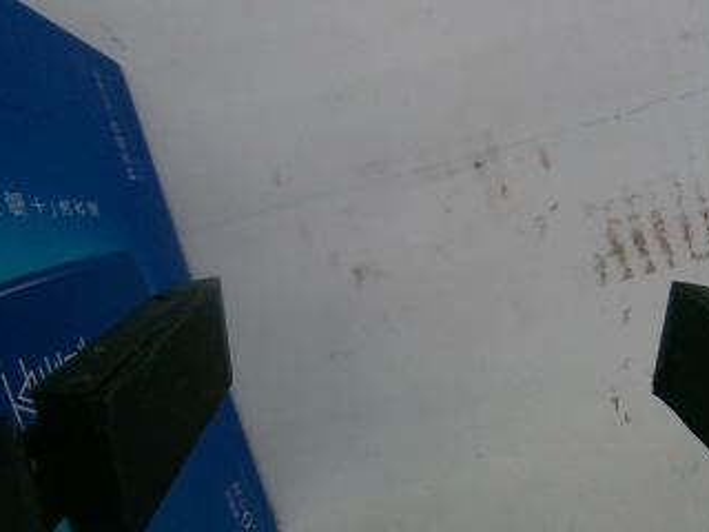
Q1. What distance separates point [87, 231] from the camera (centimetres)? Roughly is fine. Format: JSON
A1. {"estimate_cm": 17}

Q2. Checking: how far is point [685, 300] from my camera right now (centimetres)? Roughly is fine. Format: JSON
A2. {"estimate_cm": 8}

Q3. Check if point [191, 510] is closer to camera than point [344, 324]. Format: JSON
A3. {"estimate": true}

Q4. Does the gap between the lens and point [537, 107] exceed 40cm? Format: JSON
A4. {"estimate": false}

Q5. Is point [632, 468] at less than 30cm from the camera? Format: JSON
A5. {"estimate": true}

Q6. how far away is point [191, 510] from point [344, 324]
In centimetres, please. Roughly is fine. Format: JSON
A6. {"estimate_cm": 10}

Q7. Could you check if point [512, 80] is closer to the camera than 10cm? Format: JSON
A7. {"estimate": false}

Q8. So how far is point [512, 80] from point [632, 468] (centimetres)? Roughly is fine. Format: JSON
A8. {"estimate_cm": 20}

